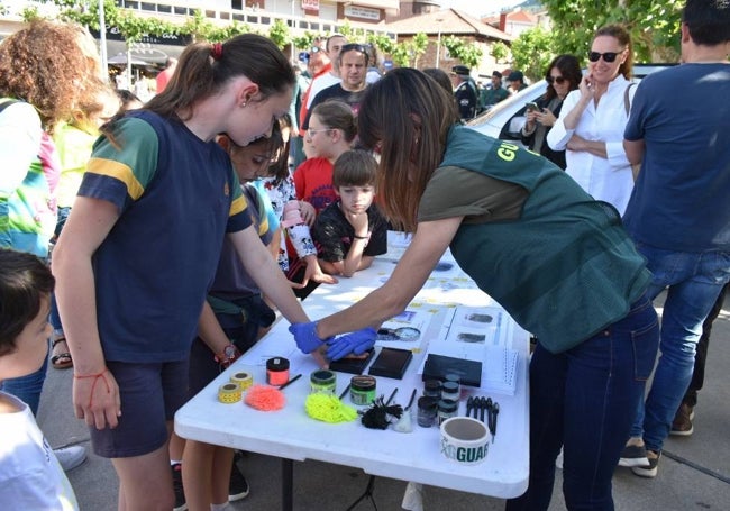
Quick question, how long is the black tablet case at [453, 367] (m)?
I'd guess 0.195 m.
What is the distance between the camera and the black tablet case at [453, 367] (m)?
Roughly 2.943 m.
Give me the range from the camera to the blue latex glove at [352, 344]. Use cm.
About 301.6 cm from the camera.
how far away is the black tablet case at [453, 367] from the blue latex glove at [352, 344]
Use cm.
It comes to 36.4 cm.
